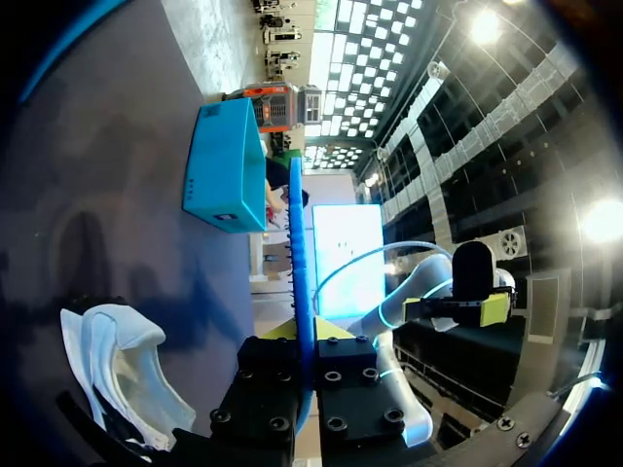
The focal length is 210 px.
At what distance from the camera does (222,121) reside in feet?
1.35

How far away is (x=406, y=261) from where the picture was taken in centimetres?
579.1

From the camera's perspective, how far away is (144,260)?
0.24 metres

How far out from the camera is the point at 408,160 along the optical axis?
611.3cm

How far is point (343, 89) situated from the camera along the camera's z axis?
18.465 feet

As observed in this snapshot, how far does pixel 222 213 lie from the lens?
1.478 ft

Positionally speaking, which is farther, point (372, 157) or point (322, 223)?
point (372, 157)

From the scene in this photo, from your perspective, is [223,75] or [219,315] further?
[223,75]

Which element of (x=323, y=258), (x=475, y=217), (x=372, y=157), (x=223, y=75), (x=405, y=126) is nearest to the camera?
(x=323, y=258)

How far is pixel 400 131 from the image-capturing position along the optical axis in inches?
238.67

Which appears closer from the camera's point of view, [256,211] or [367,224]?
[256,211]

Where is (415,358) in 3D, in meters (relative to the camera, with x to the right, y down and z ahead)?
(3.332, 3.803, 5.082)

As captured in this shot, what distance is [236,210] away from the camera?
1.445 ft

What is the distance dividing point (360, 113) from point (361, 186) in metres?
3.16

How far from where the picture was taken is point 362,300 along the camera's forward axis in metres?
1.80

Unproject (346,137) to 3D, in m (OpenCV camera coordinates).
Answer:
(1.512, -4.202, 7.781)

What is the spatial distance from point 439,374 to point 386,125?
346.12 inches

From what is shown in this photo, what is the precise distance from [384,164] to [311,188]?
6117 millimetres

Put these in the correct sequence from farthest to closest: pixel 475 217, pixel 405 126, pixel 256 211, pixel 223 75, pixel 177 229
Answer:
pixel 405 126 > pixel 475 217 > pixel 223 75 > pixel 256 211 > pixel 177 229

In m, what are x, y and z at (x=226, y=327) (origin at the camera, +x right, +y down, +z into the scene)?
(-0.273, 0.291, 0.590)

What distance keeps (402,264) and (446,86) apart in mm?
5692

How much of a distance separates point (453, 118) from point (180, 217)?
20.480 feet

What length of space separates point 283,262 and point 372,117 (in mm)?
7489
